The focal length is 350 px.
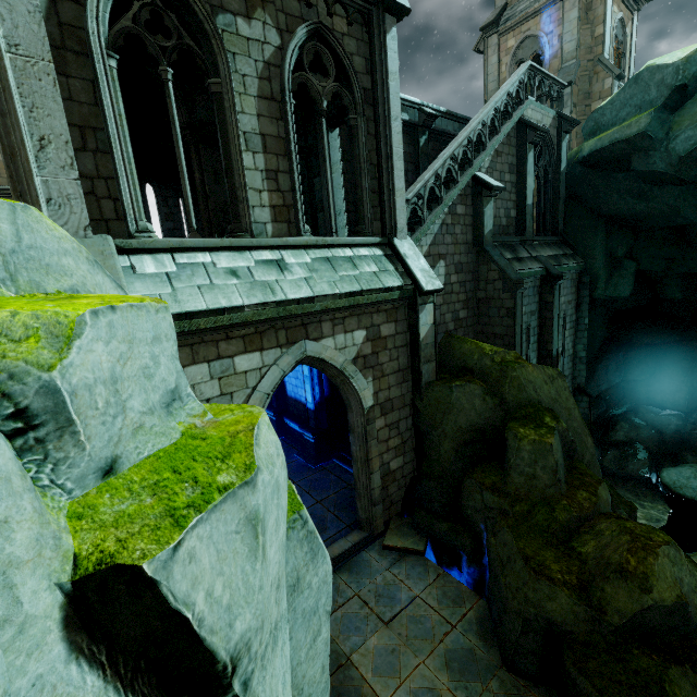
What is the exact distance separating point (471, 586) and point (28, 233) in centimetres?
931

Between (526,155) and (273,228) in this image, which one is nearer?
(273,228)

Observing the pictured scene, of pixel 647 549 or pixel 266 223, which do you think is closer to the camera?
pixel 647 549

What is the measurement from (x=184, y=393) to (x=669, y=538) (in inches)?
288

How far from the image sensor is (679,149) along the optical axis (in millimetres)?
10922

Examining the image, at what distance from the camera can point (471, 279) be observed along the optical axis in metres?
13.0

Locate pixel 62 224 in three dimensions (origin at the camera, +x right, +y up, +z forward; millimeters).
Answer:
(-4098, 1772, 4996)

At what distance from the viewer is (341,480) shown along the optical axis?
37.6 feet

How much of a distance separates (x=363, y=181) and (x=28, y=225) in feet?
23.2

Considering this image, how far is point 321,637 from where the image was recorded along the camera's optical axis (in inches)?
182

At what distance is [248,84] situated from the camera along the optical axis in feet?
21.9

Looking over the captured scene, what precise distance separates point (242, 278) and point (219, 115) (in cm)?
304

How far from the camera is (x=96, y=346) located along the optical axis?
2.12 metres

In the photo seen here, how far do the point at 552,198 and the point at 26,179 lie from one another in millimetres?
18424

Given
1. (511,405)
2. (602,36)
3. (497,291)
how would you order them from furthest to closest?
(602,36), (497,291), (511,405)

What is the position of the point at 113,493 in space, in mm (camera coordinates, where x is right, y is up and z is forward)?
(-1350, -836, 2004)

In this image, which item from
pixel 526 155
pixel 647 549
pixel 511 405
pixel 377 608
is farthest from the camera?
pixel 526 155

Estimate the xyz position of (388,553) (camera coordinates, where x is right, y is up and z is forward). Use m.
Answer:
(0.98, -5.04, 8.56)

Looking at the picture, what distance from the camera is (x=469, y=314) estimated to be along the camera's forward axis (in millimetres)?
13148

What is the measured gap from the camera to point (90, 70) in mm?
5234

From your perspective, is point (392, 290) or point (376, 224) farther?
point (376, 224)

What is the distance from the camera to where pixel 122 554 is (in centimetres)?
162

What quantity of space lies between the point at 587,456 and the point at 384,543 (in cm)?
546
